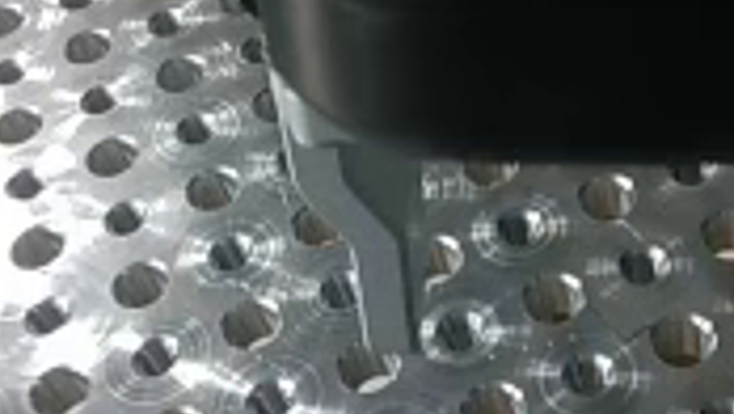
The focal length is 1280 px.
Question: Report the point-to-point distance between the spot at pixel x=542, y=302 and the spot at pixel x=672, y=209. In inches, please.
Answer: 1.0 inches

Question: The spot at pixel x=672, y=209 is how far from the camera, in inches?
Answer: 7.5 inches

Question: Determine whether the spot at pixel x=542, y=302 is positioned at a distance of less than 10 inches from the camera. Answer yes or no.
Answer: yes

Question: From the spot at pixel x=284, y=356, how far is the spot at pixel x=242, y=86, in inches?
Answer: 2.2 inches

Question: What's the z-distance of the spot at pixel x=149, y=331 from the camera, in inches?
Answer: 7.7 inches

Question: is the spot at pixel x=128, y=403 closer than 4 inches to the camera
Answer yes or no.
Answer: no

